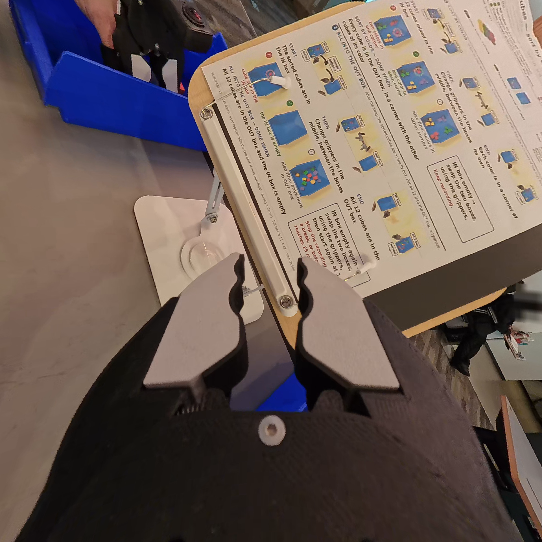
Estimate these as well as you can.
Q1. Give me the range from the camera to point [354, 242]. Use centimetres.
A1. 22.1cm

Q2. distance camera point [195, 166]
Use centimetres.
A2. 42.1cm

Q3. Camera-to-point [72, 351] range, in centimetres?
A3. 22.8cm

